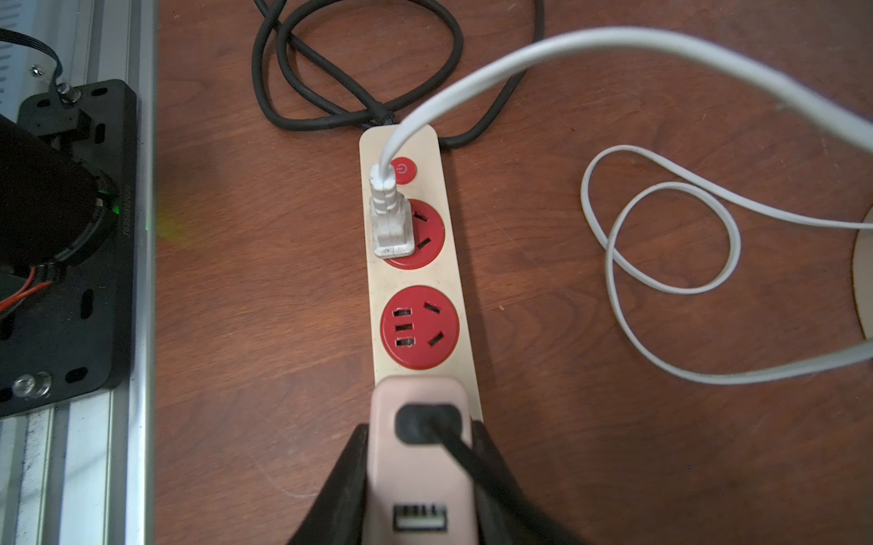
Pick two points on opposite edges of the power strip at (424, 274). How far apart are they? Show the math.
True size ≈ 4.4 cm
Edge pixels: (368, 283), (458, 269)
Size in pixels = √((458 - 368)² + (283 - 269)²) = 91 px
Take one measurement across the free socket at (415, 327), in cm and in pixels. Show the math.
True size ≈ 3.6 cm
Edge pixels: (380, 327), (459, 327)
Size in pixels = 459 - 380 = 79 px
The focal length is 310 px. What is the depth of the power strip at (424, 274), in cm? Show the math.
Depth = focal length · true size / size in pixels = 310 · 4.4 / 91 = 15.0 cm
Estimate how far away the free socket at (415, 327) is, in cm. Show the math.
Depth = focal length · true size / size in pixels = 310 · 3.6 / 79 = 14.1 cm
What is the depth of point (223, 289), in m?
0.17
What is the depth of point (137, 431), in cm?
15.5
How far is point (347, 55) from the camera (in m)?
0.22
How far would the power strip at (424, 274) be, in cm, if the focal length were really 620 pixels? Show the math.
Depth = focal length · true size / size in pixels = 620 · 4.4 / 91 = 30.0 cm
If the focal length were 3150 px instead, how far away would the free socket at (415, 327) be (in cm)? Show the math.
Depth = focal length · true size / size in pixels = 3150 · 3.6 / 79 = 143.5 cm
